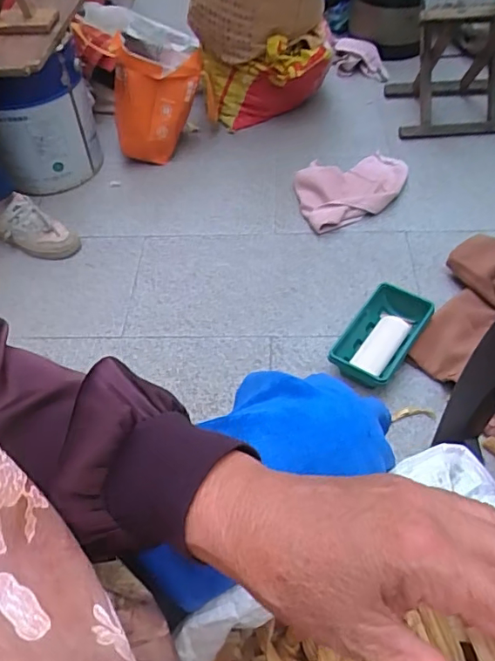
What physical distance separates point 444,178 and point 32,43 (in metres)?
1.030

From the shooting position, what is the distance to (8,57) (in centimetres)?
115.5

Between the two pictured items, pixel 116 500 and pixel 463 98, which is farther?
pixel 463 98

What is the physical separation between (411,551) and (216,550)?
80mm

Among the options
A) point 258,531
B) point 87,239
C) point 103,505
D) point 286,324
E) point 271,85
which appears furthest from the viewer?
point 271,85

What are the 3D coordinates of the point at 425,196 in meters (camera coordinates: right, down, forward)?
(0.438, -0.329, 1.301)

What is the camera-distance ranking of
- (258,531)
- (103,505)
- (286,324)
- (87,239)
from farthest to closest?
1. (87,239)
2. (286,324)
3. (103,505)
4. (258,531)

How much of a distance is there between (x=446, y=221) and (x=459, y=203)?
3.66 inches

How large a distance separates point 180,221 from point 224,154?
32.7cm

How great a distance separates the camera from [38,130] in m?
1.263

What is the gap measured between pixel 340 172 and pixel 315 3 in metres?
0.416

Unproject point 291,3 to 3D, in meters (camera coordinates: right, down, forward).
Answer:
(0.104, -0.771, 1.246)

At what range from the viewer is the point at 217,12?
4.309 ft

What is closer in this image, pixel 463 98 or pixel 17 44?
pixel 17 44

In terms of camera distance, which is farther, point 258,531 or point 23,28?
point 23,28

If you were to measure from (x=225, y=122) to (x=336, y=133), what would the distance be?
326 mm

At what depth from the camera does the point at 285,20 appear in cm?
129.8

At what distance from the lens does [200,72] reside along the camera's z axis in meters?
1.308

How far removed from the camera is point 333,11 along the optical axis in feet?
5.820

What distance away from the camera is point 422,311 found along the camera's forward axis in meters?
1.028

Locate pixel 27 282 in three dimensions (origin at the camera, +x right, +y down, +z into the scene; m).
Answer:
(-0.511, -0.112, 1.227)

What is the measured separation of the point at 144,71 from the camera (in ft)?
4.256

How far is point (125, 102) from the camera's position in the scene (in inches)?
51.47
